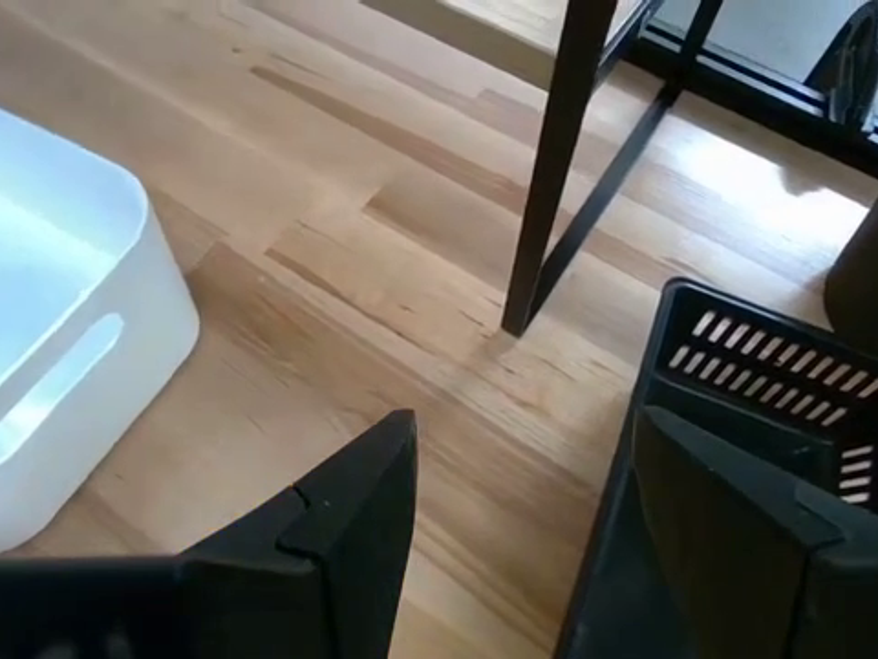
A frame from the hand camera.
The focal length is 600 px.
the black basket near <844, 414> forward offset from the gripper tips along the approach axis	128 millimetres.
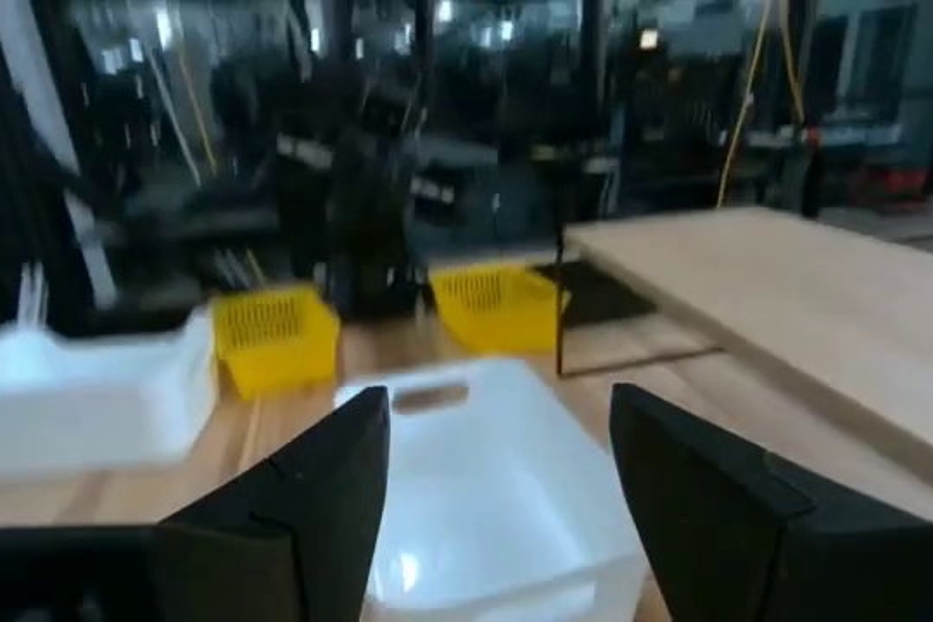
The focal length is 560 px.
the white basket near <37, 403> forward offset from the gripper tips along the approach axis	258 millimetres.
